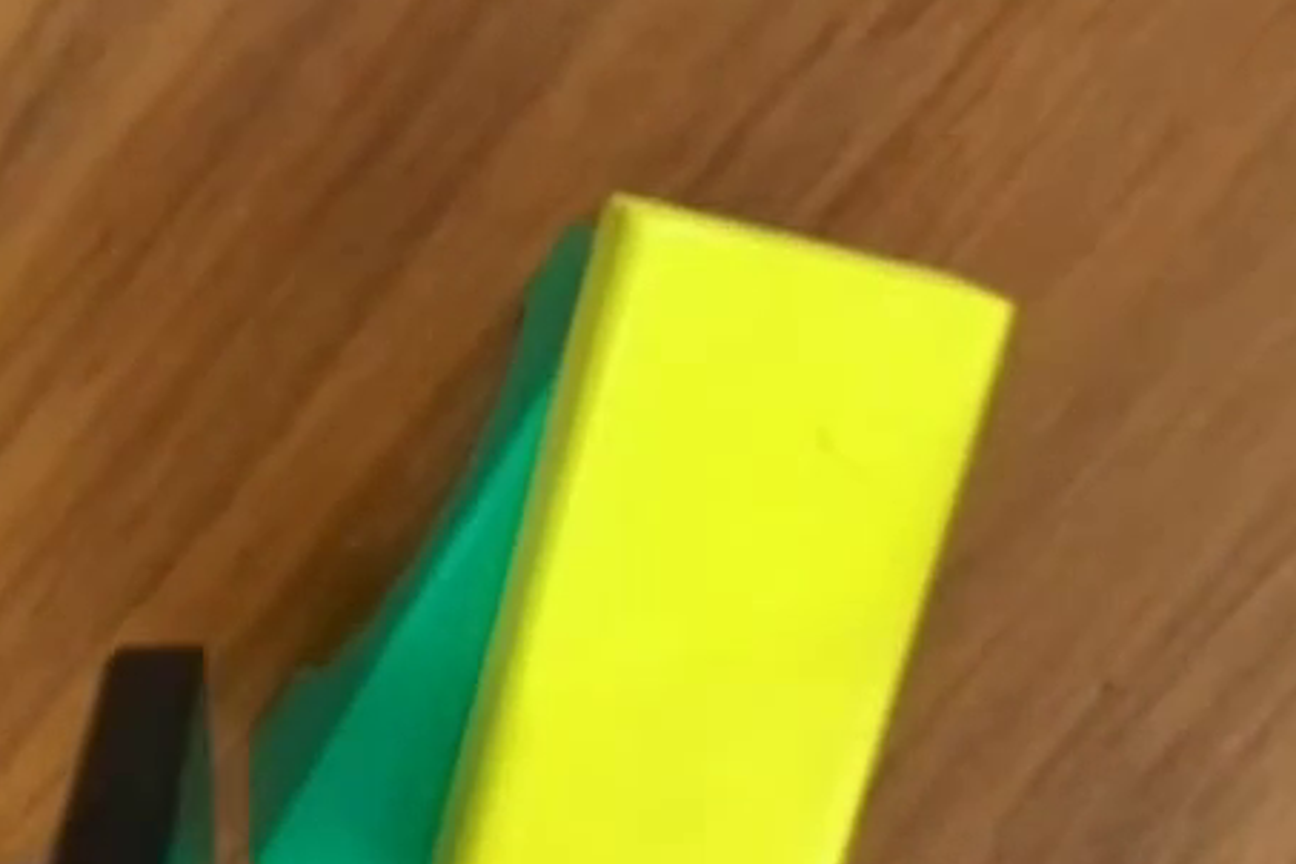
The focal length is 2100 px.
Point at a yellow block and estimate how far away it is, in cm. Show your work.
Pixel: (719, 619)
Edge pixels: (509, 578), (896, 682)
Size in pixels = sqrt((896 - 509)^2 + (682 - 578)^2) = 401 px
Physical size: about 3.1 cm
Distance = focal length * physical size / size in pixels = 2100 * 3.1 / 401 = 16.2 cm
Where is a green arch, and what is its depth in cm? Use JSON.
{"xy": [404, 753], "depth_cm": 17.5}
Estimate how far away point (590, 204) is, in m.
0.193
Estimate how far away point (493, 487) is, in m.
0.171
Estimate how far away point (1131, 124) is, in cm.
19.5
